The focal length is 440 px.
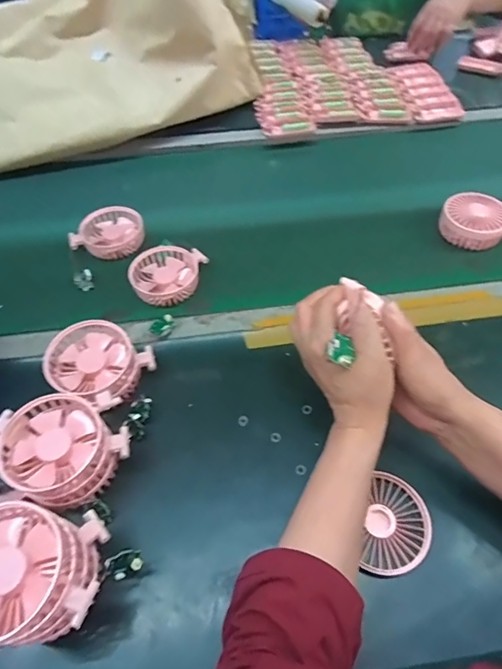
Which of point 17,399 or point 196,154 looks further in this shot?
point 196,154

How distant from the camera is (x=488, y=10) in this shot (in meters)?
0.972

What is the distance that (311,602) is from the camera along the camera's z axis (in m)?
0.303

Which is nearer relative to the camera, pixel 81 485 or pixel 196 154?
pixel 81 485

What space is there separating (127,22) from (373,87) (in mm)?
489

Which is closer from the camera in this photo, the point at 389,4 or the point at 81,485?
the point at 81,485

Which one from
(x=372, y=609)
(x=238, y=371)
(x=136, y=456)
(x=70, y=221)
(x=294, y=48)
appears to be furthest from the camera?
(x=294, y=48)

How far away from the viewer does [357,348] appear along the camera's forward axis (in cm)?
36.6

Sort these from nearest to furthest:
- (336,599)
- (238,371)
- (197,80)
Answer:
(336,599) → (238,371) → (197,80)

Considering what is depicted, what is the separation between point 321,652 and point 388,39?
1.252 meters

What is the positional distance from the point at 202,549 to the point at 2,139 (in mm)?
775

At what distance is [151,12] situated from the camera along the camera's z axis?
776 mm

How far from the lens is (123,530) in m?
0.416

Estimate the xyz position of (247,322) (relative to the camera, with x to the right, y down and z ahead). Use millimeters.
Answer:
(-4, -15, 548)

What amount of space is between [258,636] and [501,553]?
238mm

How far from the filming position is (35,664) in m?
0.357

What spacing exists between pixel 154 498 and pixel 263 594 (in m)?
0.163

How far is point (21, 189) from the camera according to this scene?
760 millimetres

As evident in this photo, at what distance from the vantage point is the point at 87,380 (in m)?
0.480

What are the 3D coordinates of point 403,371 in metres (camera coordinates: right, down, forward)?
(0.130, 0.031, 0.373)

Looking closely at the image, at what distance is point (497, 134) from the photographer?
812mm

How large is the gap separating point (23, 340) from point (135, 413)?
19.8 centimetres

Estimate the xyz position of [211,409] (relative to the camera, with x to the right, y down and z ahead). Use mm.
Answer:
(-44, 83, 486)
